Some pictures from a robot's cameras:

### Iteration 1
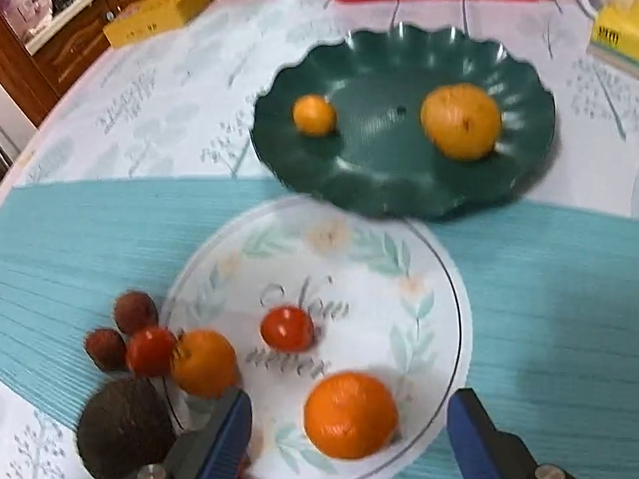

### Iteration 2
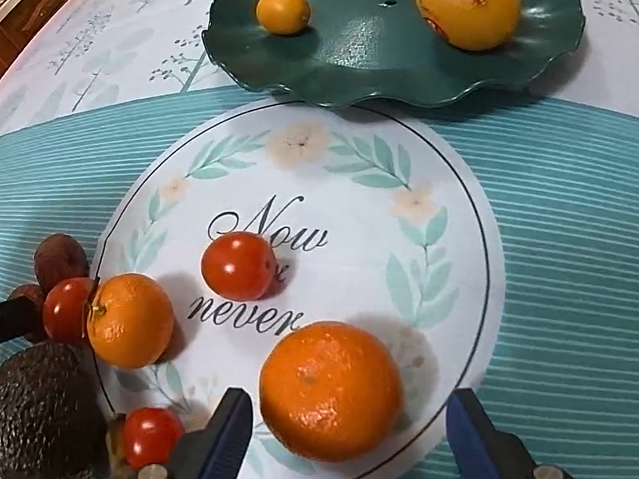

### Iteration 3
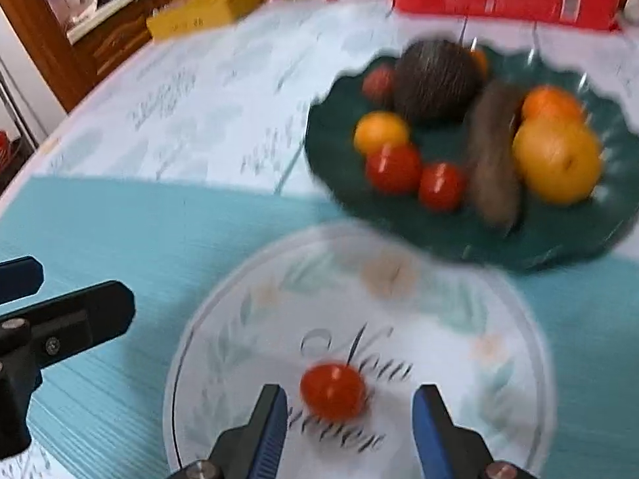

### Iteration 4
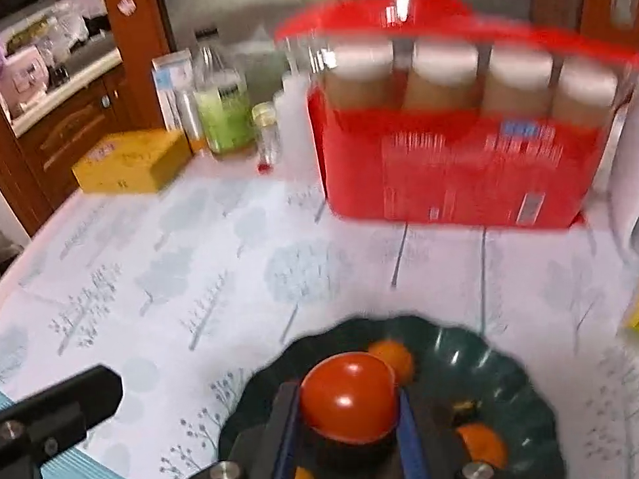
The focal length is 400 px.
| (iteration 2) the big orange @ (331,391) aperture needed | 4.3 centimeters |
